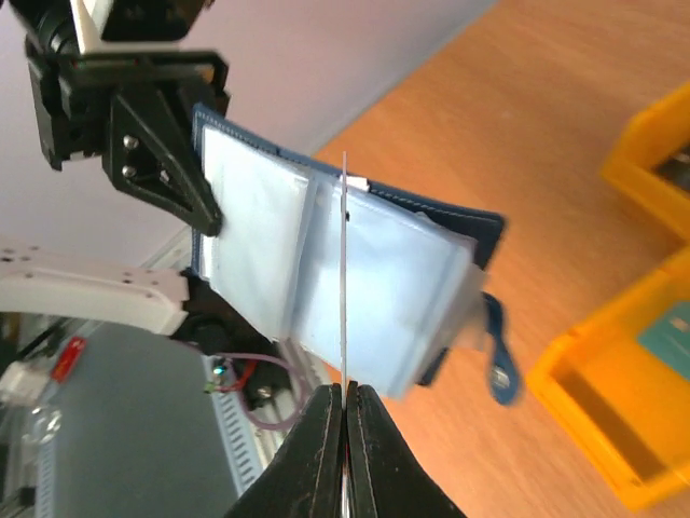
In this picture, how far from the camera is pixel (402, 458)? Answer in cm. Roughly is fine. Leave out the unit. -> 6
In this picture, how far from the camera is pixel (632, 257)? Answer in cm. Roughly is fine. Leave out the unit. -> 42
In this picture, how far from the camera is pixel (181, 72)? Answer in cm. Roughly is fine. Leave out the unit. -> 23
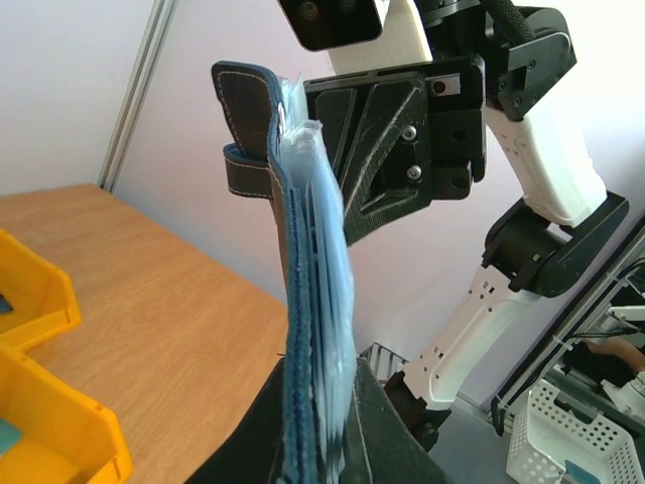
In this picture, how far from the camera is pixel (561, 193)? Answer in cm. Roughly is fine. Leave out the unit. -> 37
In this picture, how far from the camera is pixel (530, 354)? Answer in cm. Roughly is fine. Leave out the unit. -> 79
In this picture, how far from the camera is pixel (254, 149)? Answer in cm. Roughly is fine. Leave out the unit. -> 16
